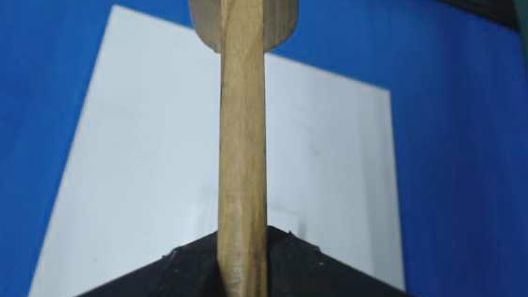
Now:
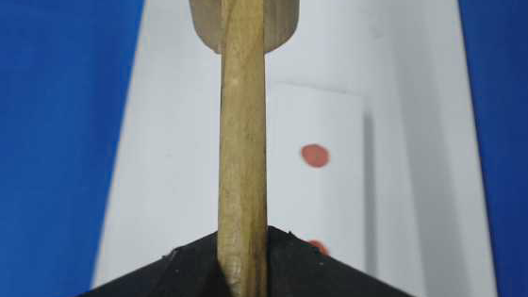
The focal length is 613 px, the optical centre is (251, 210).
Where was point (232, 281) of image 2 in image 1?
moved
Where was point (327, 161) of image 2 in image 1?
hidden
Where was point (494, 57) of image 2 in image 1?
[429, 185]
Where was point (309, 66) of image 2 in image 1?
hidden
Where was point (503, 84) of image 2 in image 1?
[435, 213]
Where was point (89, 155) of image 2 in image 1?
[15, 250]
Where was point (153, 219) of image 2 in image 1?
out of view
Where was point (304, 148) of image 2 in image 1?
hidden
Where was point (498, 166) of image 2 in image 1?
[427, 296]
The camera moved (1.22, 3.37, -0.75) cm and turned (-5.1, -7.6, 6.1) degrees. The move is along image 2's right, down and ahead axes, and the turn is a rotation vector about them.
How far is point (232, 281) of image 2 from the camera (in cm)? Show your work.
Match in image 1: it moved, so can't triangulate
Depth ≈ 12.4 cm
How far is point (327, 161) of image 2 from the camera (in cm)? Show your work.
Match in image 1: hidden, so can't triangulate
Depth ≈ 34.7 cm
